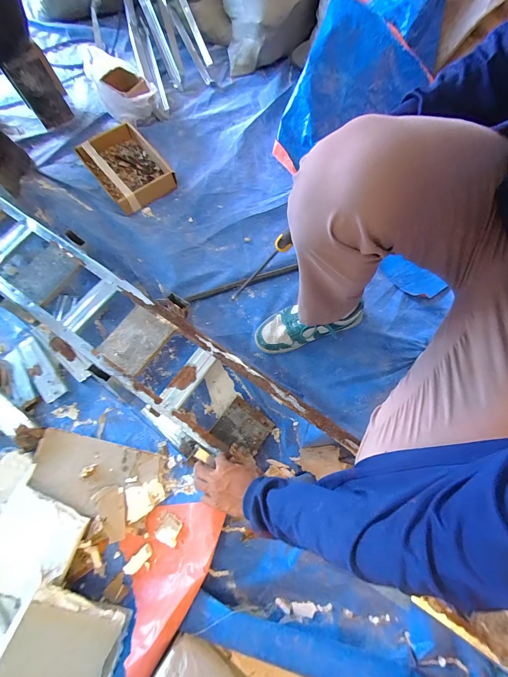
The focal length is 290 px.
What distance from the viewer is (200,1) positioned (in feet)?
3.494

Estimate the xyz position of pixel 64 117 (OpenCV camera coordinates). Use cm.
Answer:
(-65.2, -76.4, 101.2)

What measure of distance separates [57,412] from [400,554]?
753mm

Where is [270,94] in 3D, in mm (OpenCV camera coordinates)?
(60, -892, 1049)

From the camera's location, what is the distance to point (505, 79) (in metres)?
0.346

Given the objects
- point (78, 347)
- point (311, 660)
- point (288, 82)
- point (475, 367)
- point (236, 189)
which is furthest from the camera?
point (288, 82)

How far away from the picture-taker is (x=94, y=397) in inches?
28.11

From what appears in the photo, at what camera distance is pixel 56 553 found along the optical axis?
0.559m

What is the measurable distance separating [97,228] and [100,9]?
0.956 meters

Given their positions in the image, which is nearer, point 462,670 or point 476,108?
point 476,108

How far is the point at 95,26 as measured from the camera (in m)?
1.144

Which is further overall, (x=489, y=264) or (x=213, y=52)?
(x=213, y=52)

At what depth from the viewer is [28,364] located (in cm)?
72.4

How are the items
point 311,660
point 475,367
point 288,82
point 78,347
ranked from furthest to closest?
point 288,82 → point 78,347 → point 311,660 → point 475,367

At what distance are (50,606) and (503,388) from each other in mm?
764

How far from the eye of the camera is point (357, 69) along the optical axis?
86.6cm

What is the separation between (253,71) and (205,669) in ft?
5.601

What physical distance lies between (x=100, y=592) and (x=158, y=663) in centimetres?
17.8

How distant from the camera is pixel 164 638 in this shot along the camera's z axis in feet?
1.640

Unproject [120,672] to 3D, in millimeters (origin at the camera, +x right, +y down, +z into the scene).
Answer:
(-247, 620, 557)

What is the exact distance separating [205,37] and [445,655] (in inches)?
76.15

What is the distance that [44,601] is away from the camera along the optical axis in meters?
0.505

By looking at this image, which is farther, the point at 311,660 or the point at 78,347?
the point at 78,347
